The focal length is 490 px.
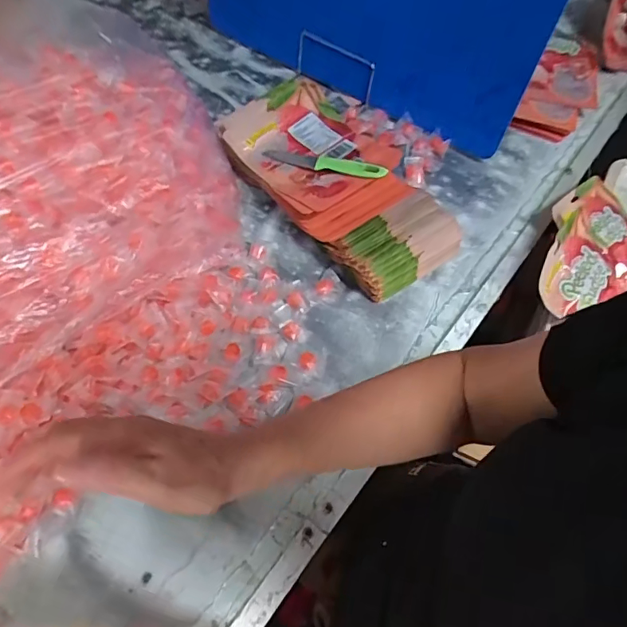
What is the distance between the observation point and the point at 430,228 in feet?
2.06

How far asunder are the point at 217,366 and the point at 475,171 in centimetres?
51.4

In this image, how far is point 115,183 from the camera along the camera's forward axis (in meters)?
0.59

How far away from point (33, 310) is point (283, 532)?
0.34 metres

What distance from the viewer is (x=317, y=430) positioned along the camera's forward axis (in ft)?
1.21

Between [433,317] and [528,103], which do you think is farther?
[528,103]

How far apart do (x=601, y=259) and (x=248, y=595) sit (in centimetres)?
61.0

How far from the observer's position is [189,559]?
0.48 m

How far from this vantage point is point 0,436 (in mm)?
484

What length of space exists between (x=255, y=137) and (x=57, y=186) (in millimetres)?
298

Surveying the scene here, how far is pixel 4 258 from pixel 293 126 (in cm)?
42.6

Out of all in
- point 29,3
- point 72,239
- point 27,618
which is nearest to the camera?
point 27,618

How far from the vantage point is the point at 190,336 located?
0.56m

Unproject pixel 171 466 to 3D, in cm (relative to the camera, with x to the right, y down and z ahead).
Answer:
(-8.8, 9.5, 30.5)

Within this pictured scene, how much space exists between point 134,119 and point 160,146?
0.04 meters

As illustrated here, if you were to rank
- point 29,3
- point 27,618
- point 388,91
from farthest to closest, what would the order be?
point 388,91 → point 29,3 → point 27,618

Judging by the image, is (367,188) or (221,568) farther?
(367,188)

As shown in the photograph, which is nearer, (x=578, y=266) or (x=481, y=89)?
(x=578, y=266)

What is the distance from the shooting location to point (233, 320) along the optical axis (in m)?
0.60

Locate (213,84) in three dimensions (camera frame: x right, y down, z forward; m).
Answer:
(-0.176, -0.406, 0.870)

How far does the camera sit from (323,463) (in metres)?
0.38

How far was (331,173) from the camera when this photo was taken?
2.206ft

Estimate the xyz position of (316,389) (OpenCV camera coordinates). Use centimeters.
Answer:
(0.4, 8.9, 57.4)
